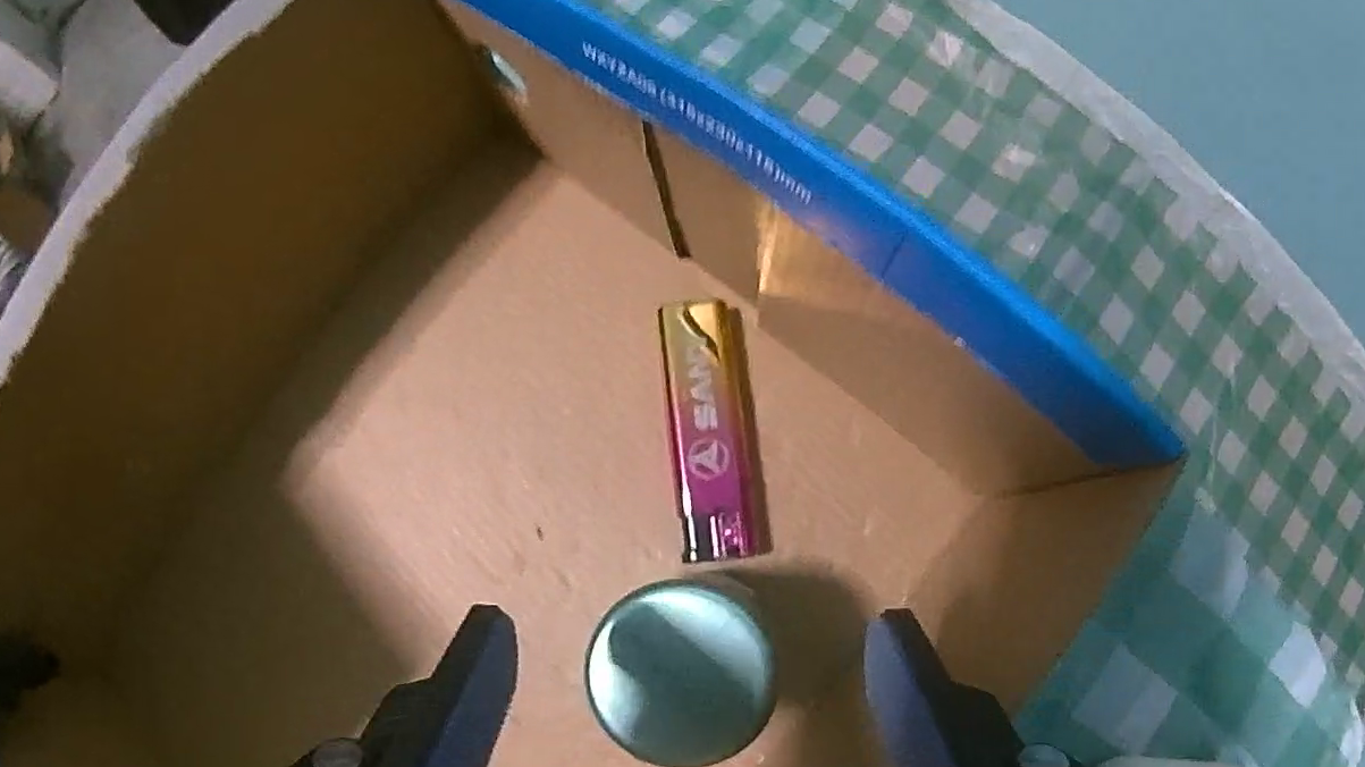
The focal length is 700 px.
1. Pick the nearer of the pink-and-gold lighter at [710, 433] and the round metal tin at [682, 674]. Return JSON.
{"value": "round metal tin"}
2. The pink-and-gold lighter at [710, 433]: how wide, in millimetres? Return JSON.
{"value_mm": 26}
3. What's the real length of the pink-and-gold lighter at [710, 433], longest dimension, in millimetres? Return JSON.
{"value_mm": 78}
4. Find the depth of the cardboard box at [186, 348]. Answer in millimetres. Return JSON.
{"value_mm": 182}
